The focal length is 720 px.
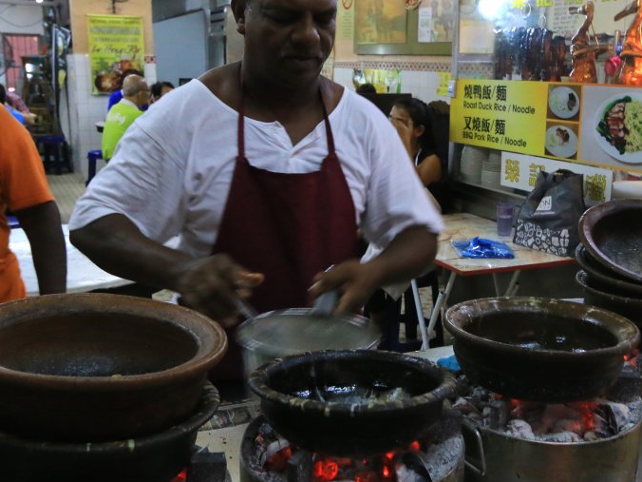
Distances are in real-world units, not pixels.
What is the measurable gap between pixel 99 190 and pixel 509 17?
3424 mm

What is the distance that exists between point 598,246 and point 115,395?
4.55ft

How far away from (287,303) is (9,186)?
1.00 metres

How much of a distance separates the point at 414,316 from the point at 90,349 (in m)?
3.68

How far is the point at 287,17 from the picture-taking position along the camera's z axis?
153 centimetres

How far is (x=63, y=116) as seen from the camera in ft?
38.7

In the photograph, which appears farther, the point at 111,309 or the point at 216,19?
the point at 216,19

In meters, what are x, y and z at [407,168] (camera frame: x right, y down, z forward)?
(0.22, -0.18, 1.80)

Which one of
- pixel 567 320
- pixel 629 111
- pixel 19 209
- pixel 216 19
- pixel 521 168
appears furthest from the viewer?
pixel 216 19

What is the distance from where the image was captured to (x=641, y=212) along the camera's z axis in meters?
1.93

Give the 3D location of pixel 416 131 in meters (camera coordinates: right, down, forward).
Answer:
(0.65, -0.75, 4.87)

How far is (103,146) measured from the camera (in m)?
7.96

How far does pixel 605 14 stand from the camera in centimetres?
365

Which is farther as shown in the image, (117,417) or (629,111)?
(629,111)

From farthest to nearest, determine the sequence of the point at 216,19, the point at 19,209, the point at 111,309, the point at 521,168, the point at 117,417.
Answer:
1. the point at 216,19
2. the point at 521,168
3. the point at 19,209
4. the point at 111,309
5. the point at 117,417

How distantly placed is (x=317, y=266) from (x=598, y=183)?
8.21ft

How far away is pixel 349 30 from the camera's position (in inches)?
338

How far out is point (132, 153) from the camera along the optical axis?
162 cm

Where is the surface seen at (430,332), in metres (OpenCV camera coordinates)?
(0.65, 0.54, 4.26)

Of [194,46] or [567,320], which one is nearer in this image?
[567,320]

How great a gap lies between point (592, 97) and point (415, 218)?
2.39 meters

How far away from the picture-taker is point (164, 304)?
1158 millimetres

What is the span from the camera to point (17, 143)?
85.2 inches
